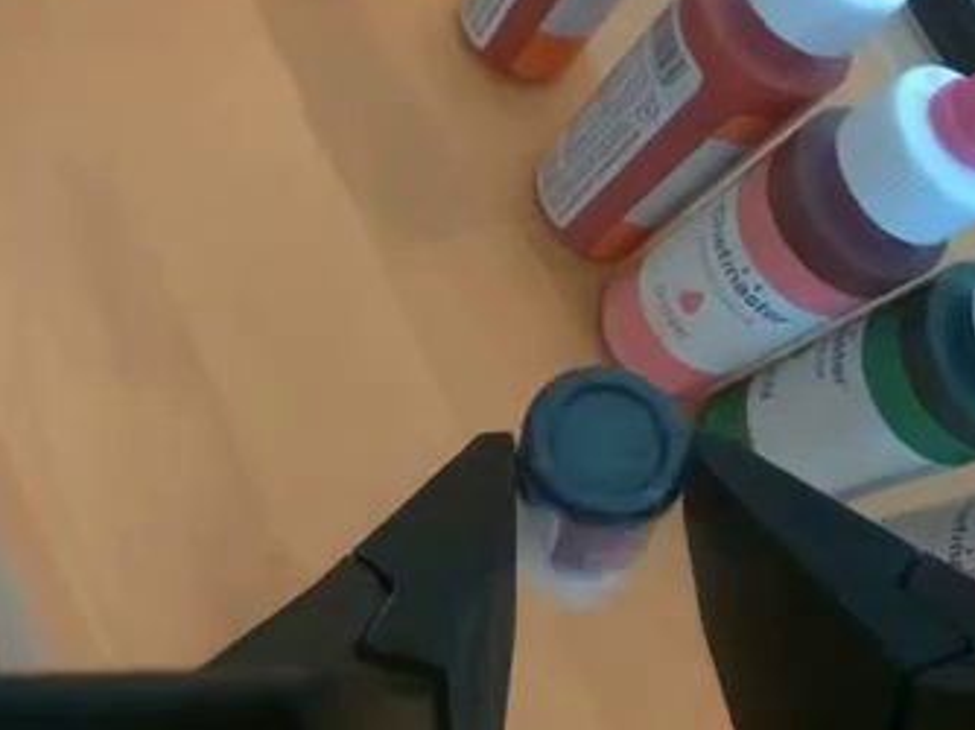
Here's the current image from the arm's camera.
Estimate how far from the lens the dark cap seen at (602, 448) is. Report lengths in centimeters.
10.4 centimeters.
